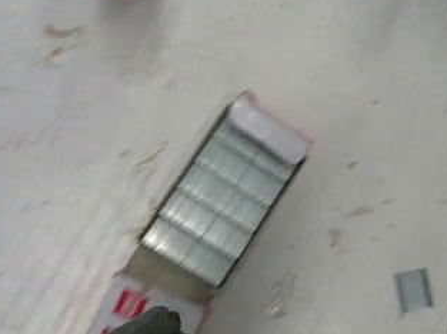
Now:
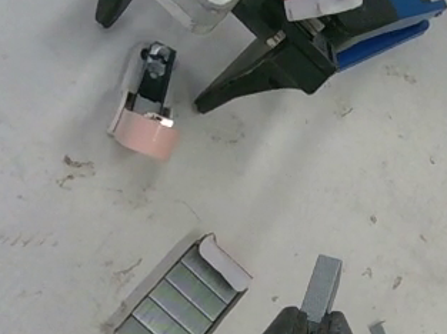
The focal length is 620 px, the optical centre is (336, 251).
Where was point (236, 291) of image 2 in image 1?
[292, 163]
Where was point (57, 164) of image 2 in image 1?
[39, 38]
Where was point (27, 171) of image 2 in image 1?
[3, 54]
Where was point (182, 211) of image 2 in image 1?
[209, 70]
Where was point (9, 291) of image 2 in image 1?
[10, 207]
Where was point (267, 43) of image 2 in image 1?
out of view
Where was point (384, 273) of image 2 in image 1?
out of view
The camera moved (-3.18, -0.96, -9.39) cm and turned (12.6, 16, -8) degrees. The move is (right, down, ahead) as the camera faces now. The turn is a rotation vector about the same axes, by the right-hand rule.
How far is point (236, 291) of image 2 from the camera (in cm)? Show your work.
In image 1: (292, 163)
Lens distortion: small
With the camera's turn undone = (292, 163) rotated by (-12.6, -16, 8) degrees = (115, 281)
Disparity in x = 115 - 236 = -121 px
Pixels from centre = 115 - 336 = -221 px
Depth = (focal length * move right - pixels from centre * move ahead) / disparity = (620 * (-3.18) - (-221) * (-9.39)) / (-121) = (-1971.6 - 2075.19) / (-121) = -4046.79 / (-121) = 33.4 cm
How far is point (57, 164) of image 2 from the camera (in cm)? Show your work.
In image 1: (39, 38)
Lens distortion: small
With the camera's turn undone = (39, 38) rotated by (-12.6, -16, 8) degrees = (-154, 101)
Disparity in x = -154 - 57 = -211 px
Pixels from centre = -154 - 336 = -490 px
Depth = (focal length * move right - pixels from centre * move ahead) / disparity = (620 * (-3.18) - (-490) * (-9.39)) / (-211) = (-1971.6 - 4601.1) / (-211) = -6572.7 / (-211) = 31.2 cm
